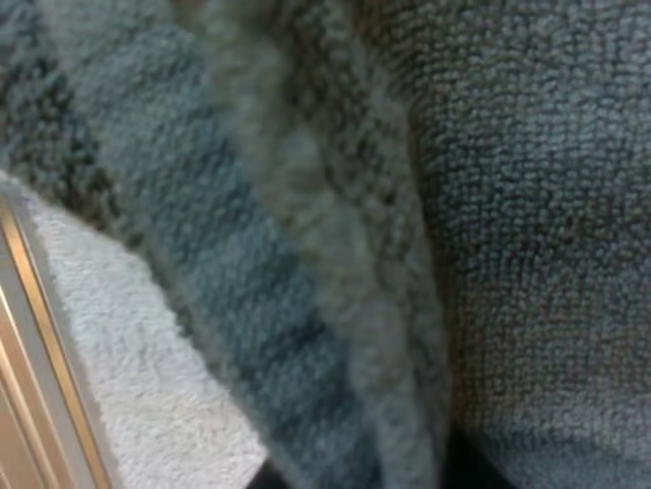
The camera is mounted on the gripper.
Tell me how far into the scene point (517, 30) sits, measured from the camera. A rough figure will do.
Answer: approximately 0.09 m
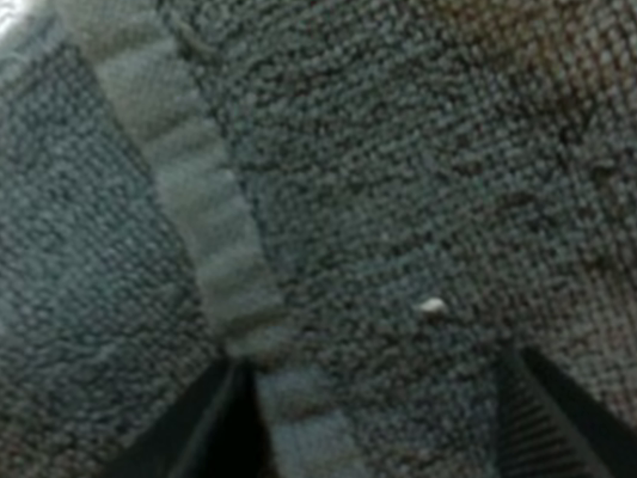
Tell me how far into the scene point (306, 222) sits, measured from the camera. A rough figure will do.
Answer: approximately 0.12 m
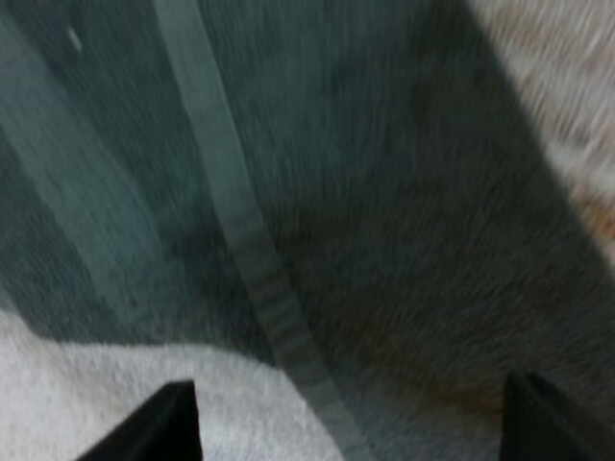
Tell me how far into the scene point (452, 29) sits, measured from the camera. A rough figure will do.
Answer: approximately 0.18 m
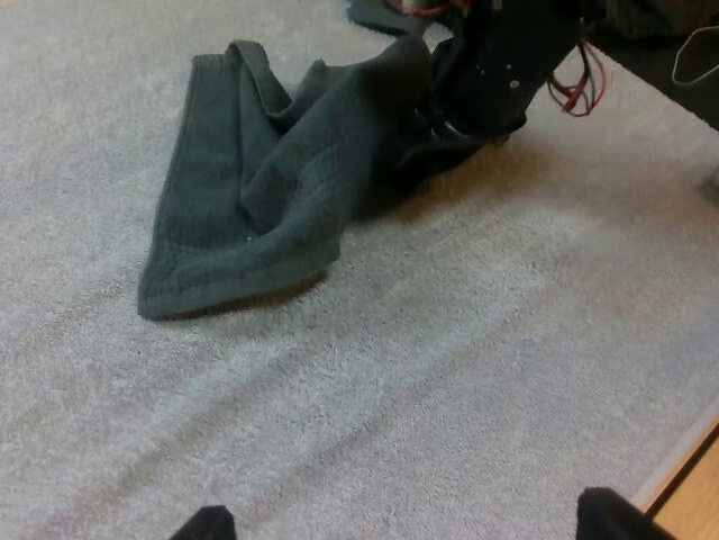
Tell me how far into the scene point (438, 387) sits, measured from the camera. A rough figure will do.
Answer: approximately 0.43 m
